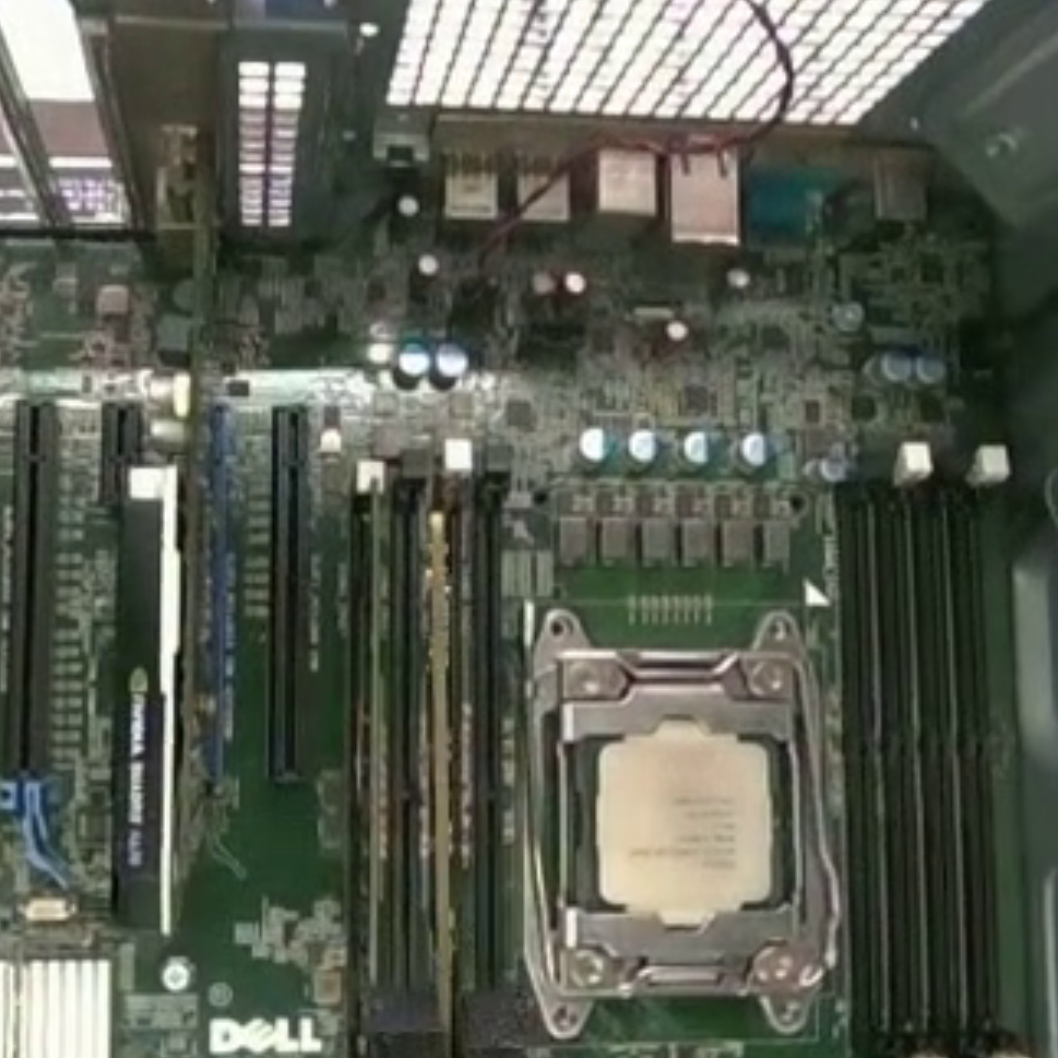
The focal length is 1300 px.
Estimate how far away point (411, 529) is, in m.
0.319
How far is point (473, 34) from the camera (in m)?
0.261
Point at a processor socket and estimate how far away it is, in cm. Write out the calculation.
Pixel: (673, 827)
Endpoints: (672, 653), (681, 993)
Size in the image = sqrt((681 - 672)^2 + (993 - 653)^2) = 340 px
Actual size: about 8.2 cm
Distance = focal length * actual size / size in the image = 1300 * 8.2 / 340 = 31.4 cm
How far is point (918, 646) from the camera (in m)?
0.329
